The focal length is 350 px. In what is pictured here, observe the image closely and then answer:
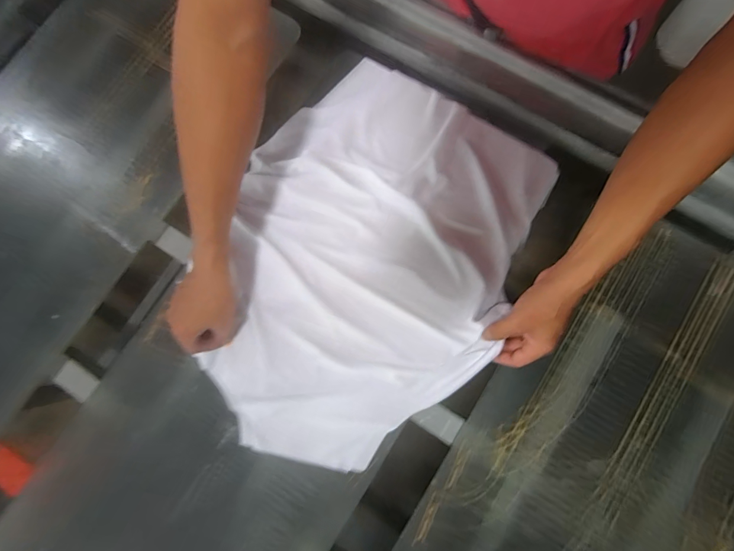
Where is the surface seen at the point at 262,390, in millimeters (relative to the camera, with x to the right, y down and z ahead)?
(-147, 161, 496)

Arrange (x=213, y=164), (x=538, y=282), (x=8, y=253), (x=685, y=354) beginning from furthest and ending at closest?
(x=8, y=253) → (x=685, y=354) → (x=538, y=282) → (x=213, y=164)

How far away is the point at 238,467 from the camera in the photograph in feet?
1.591

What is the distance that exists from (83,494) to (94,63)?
25.87 inches

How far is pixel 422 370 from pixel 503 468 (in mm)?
167

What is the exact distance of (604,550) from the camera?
1.482 ft

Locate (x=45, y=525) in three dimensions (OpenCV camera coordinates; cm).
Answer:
(-42.4, 33.0, 46.6)

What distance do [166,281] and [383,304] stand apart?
3.271ft

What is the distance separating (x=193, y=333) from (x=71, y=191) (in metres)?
0.349

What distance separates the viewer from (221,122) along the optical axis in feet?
1.160

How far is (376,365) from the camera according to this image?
494mm

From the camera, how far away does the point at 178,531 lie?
1.552ft

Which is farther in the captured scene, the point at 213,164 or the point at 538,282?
the point at 538,282

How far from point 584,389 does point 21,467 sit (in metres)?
1.109

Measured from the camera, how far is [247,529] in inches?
18.63

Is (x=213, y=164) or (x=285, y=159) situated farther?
(x=285, y=159)

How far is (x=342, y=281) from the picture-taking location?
525 millimetres

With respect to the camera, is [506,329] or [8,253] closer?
[506,329]

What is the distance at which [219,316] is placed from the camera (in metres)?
0.436

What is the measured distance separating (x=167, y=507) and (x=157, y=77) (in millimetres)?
649

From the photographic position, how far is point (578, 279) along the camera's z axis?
39.2 centimetres

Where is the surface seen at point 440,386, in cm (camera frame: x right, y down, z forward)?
(10.0, 15.1, 48.2)

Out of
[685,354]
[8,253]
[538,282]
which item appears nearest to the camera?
[538,282]
